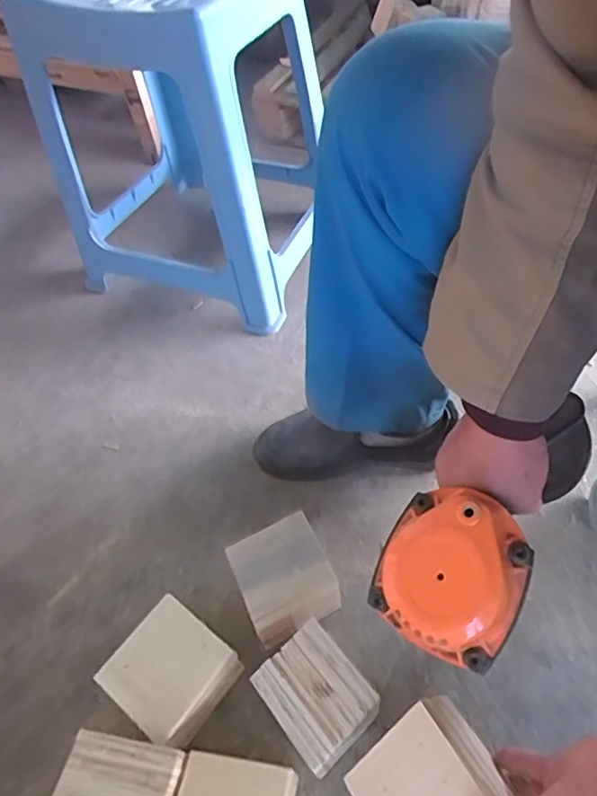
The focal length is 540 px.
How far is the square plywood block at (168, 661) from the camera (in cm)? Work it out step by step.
Opposite edges: (211, 630), (131, 720)
Actual size ≈ 12.0 cm
Size in pixels = √((211 − 131)² + (720 − 630)²) = 120 px
Distance from the camera = focal length × actual size / size in pixels = 540 × 12.0 / 120 = 54.0 cm
